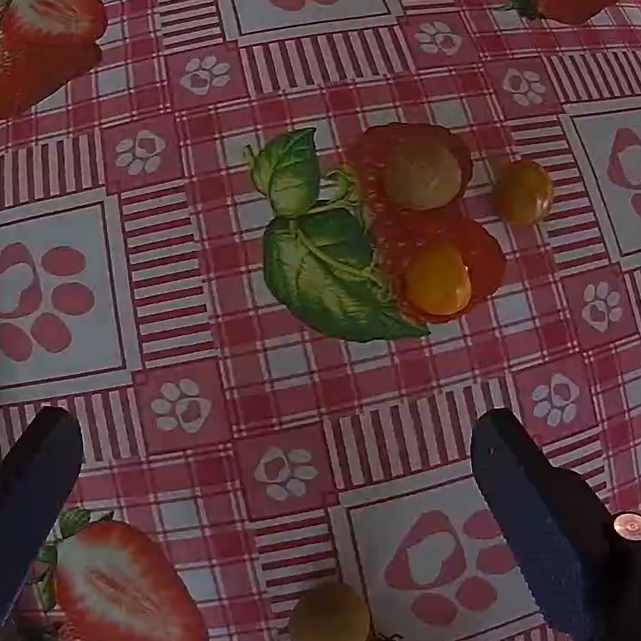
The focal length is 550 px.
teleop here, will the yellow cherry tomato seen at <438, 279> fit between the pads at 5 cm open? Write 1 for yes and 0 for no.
1
